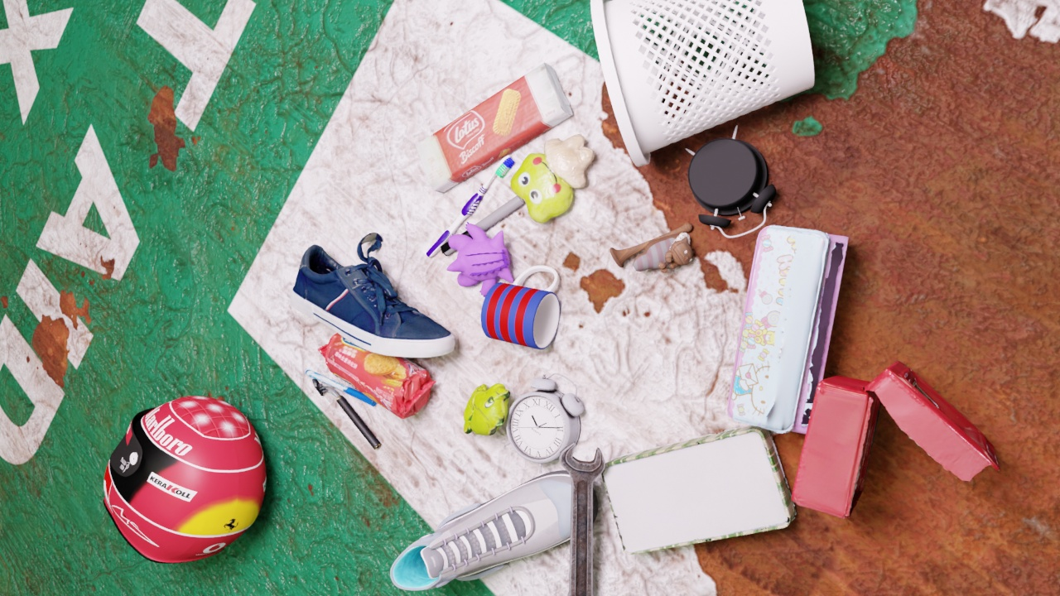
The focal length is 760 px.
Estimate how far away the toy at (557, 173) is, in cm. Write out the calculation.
Opposite edges: (522, 200), (592, 150)
Actual span: about 11.1 cm
Span in the image = sqrt((592 - 522)^2 + (200 - 150)^2) = 86 px
Distance from the camera = focal length * actual span / span in the image = 760 * 11.1 / 86 = 98.1 cm
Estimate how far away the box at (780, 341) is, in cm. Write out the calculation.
Opposite edges: (807, 228), (769, 430)
Actual span: about 22.0 cm
Span in the image = sqrt((807 - 769)^2 + (430 - 228)^2) = 206 px
Distance from the camera = focal length * actual span / span in the image = 760 * 22.0 / 206 = 81.2 cm
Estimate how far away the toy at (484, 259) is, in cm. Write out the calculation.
Opposite edges: (482, 229), (482, 295)
Actual span: about 8.8 cm
Span in the image = 295 - 229 = 66 px
Distance from the camera = focal length * actual span / span in the image = 760 * 8.8 / 66 = 101.3 cm
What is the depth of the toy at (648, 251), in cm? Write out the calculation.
Opposite edges: (611, 255), (693, 228)
Actual span: about 10.4 cm
Span in the image = sqrt((693 - 611)^2 + (255 - 228)^2) = 86 px
Distance from the camera = focal length * actual span / span in the image = 760 * 10.4 / 86 = 91.9 cm
